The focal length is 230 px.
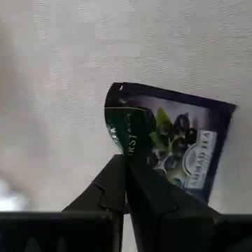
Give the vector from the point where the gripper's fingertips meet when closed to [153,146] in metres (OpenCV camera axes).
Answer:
(0.012, -0.011, 0.000)

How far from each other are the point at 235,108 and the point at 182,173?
4.7 centimetres

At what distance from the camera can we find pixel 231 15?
120 mm

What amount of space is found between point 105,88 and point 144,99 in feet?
0.15

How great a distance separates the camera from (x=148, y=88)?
4.40 inches

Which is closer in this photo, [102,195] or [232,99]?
[102,195]

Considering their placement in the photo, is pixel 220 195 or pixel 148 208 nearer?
pixel 148 208

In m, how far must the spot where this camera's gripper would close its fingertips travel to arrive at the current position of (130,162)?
0.01

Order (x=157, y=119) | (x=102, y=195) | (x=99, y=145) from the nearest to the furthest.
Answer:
1. (x=102, y=195)
2. (x=157, y=119)
3. (x=99, y=145)

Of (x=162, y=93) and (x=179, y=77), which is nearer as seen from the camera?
(x=162, y=93)

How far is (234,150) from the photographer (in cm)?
13.2

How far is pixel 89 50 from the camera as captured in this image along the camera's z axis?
145 millimetres

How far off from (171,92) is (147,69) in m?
0.03

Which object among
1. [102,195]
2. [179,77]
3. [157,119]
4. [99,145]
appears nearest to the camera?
[102,195]

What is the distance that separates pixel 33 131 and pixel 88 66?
0.222 ft

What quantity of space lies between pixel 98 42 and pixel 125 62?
0.02m

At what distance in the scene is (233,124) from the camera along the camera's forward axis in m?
0.13

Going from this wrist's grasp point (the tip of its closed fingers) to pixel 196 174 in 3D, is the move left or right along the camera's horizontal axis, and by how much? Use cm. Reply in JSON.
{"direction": "right", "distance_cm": 3.4}

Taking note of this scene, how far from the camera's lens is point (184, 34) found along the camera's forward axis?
128mm

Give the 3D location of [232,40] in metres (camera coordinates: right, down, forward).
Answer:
(0.055, -0.044, 0.122)

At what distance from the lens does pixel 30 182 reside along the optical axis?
18.0cm

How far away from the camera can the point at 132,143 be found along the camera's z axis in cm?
10.8

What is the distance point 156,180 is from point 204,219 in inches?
1.48

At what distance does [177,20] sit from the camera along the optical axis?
127 mm

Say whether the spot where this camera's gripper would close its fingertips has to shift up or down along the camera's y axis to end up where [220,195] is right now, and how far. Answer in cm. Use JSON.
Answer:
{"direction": "down", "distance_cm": 2.1}

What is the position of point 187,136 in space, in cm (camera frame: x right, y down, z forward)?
(3.0, 0.5, 11.5)

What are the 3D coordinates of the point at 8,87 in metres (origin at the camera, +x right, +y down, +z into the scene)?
(-0.092, -0.030, 0.169)
